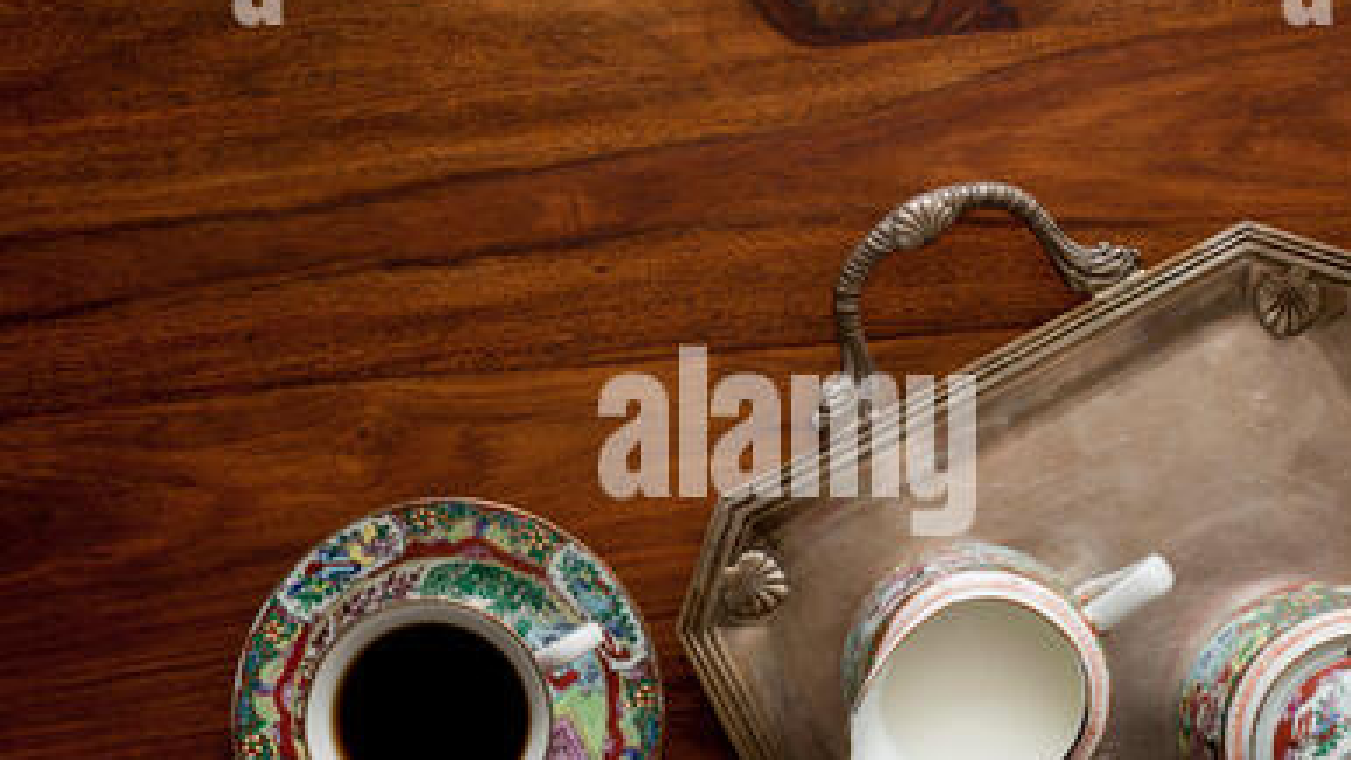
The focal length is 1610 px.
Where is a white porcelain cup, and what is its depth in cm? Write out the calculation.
Pixel: (985, 677)
Edge pixels: (848, 758), (1167, 565)
Apparent span = √((1167 − 848)² + (758 − 565)²) = 373 px
Real span ≈ 11.9 cm
Distance = focal length × real span / apparent span = 1610 × 11.9 / 373 = 51.4 cm
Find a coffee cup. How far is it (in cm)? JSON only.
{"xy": [432, 719], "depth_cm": 55.1}
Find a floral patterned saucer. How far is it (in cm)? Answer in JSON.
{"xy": [579, 698], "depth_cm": 55.1}
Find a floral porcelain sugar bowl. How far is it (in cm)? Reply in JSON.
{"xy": [1338, 733], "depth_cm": 47.3}
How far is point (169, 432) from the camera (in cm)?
57.7
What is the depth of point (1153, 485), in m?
0.545
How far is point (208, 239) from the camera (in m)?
0.577
